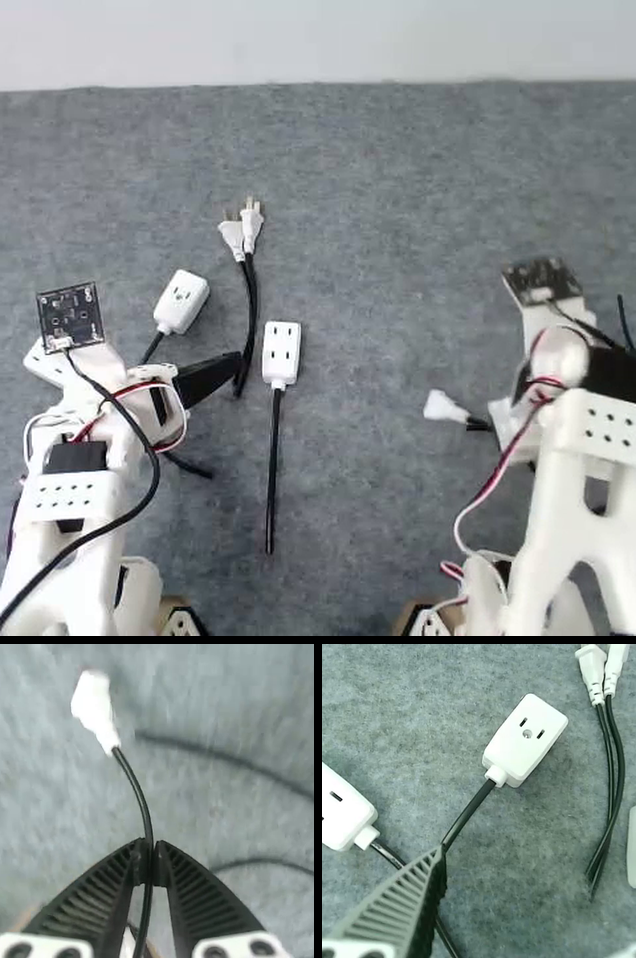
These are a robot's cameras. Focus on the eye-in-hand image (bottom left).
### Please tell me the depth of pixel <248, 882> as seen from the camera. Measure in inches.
Approximately 8.2 in.

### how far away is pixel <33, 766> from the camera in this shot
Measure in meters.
0.182 m or so.

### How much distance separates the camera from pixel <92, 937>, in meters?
The depth is 0.079 m.

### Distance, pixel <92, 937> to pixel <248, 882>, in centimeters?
Close to 15.4 cm.

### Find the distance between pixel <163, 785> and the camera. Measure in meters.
I'd say 0.184 m.

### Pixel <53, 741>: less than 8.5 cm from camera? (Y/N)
N.

